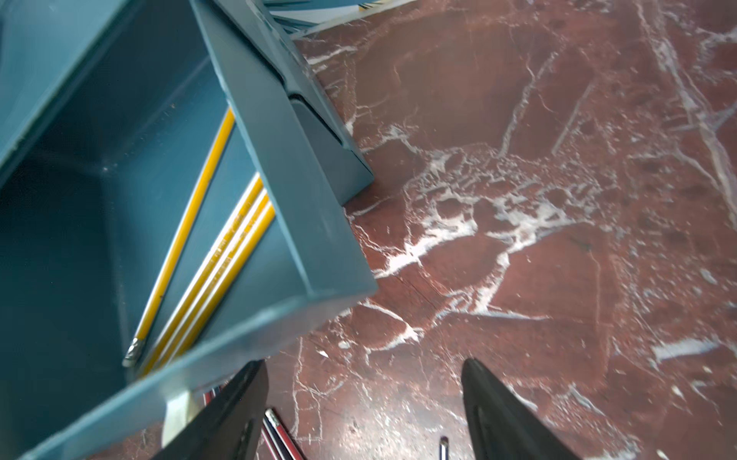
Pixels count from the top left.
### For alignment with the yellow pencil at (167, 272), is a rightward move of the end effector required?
no

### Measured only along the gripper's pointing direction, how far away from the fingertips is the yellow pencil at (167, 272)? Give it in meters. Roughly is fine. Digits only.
0.08

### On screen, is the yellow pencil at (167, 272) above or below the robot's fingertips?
above

